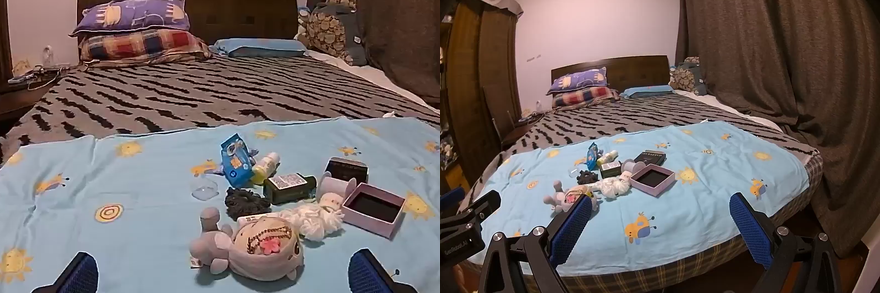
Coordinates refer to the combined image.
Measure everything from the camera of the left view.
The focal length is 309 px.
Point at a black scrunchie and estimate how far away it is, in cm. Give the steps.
Position in the image: (245, 204)
Edges: (226, 206), (262, 197)
Span in the image = sqrt((262 - 226)^2 + (206 - 197)^2) = 37 px
Actual span ≈ 5.3 cm
Depth = focal length * actual span / span in the image = 309 * 5.3 / 37 = 44.3 cm
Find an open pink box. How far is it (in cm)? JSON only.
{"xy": [373, 209], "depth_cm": 40.7}
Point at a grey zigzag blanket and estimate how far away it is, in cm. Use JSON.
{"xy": [199, 95], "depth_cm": 98.2}
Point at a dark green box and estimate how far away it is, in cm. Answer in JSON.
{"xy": [290, 188], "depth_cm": 44.6}
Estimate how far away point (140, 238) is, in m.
0.379
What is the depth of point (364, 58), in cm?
159.6
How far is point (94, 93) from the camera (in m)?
1.092
